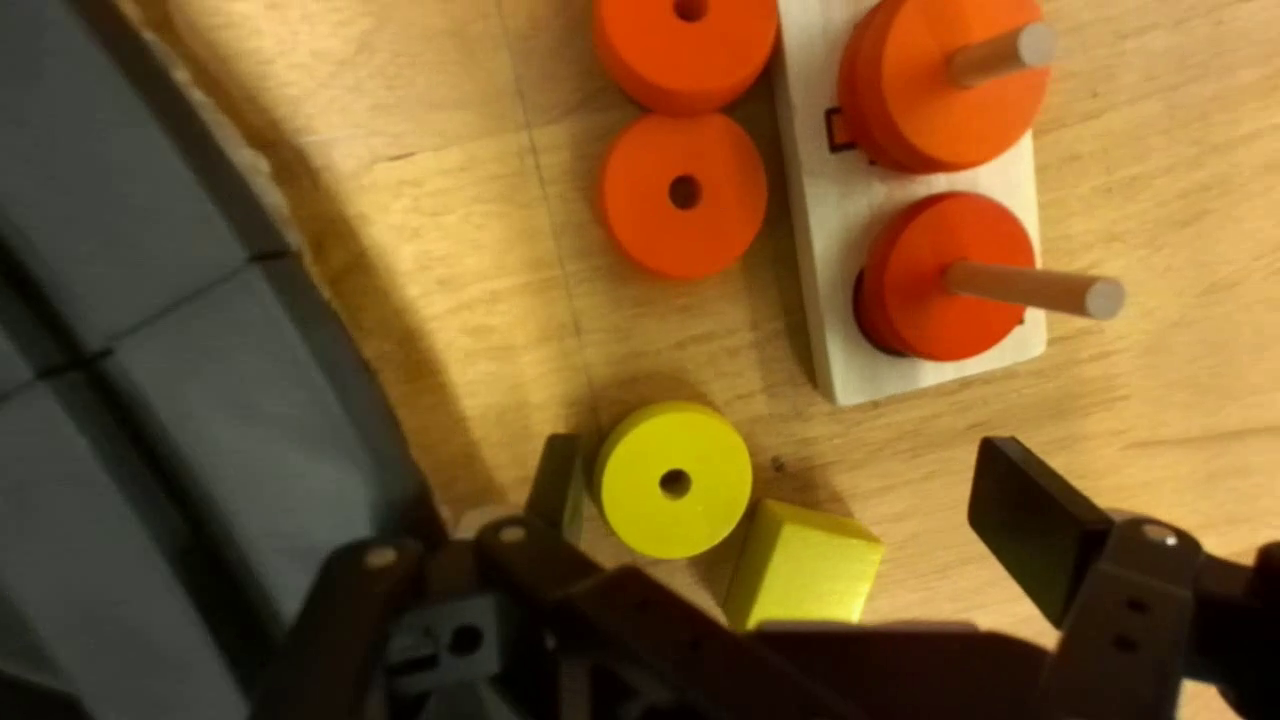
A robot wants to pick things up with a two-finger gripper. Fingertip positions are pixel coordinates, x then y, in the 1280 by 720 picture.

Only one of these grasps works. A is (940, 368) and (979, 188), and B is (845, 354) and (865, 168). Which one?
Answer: A

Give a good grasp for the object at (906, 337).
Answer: [[982, 385], [994, 180]]

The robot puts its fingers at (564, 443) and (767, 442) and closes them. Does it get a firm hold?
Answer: Yes

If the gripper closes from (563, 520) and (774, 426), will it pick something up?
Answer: Yes

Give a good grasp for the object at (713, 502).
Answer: [[559, 526], [775, 410]]

